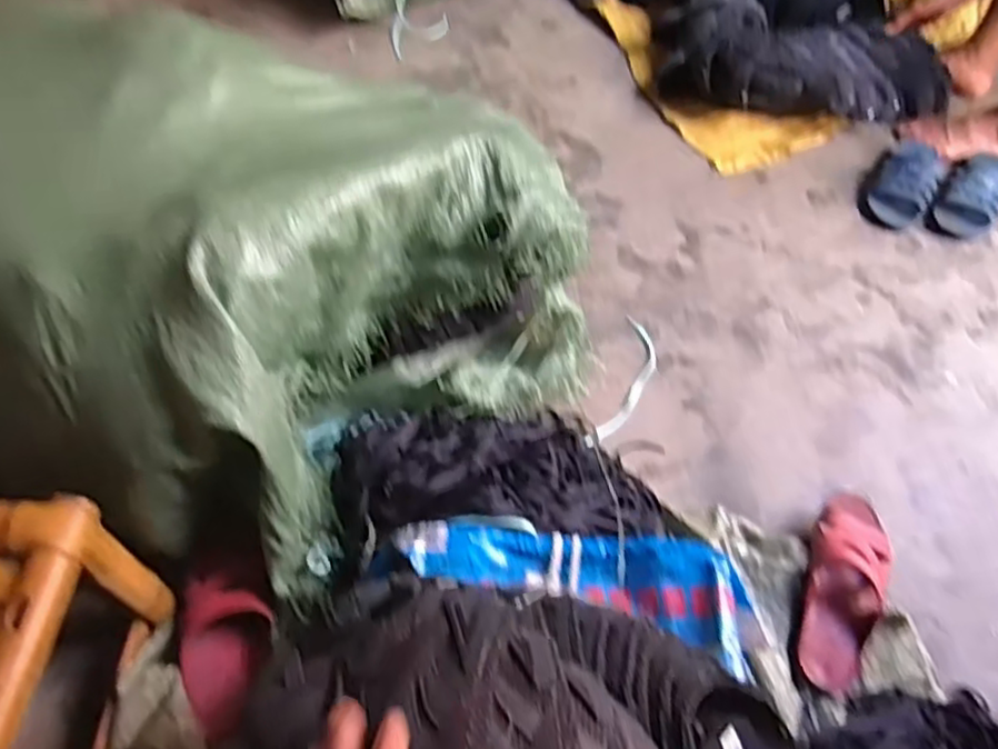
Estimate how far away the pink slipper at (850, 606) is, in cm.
85.9
